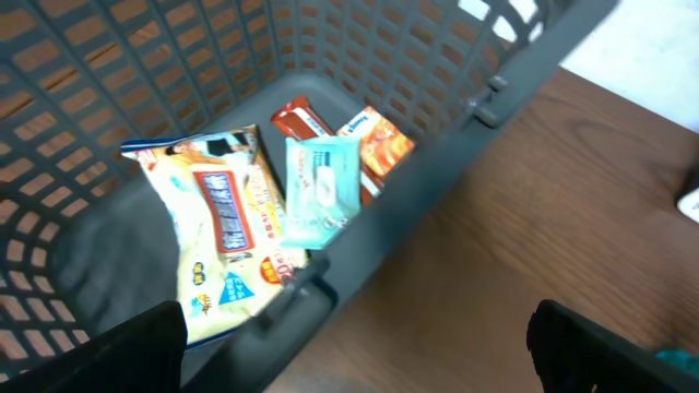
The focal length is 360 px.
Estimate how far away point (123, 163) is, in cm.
36.9
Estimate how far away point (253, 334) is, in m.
0.10
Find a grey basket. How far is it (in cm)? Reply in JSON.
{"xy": [132, 69], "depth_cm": 30.8}
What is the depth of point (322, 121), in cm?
43.3
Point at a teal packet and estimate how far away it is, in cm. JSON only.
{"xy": [323, 205], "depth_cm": 36.2}
